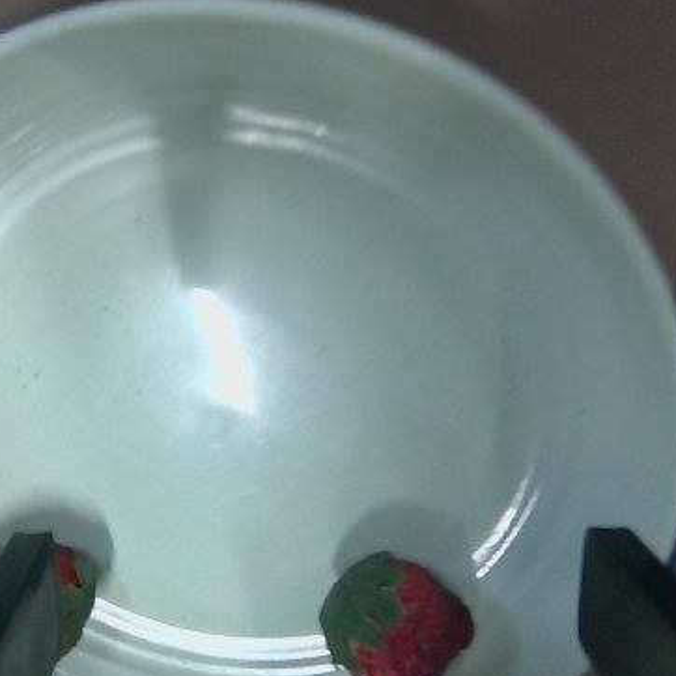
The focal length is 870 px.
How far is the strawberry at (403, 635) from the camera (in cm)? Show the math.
Actual size ≈ 3.2 cm
Opposite edges: (338, 580), (444, 671)
Apparent size = sqrt((444 - 338)^2 + (671 - 580)^2) = 140 px
Distance from the camera = focal length * actual size / apparent size = 870 * 3.2 / 140 = 19.9 cm
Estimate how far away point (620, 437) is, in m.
0.181
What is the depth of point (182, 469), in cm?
21.2
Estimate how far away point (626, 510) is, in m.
0.188
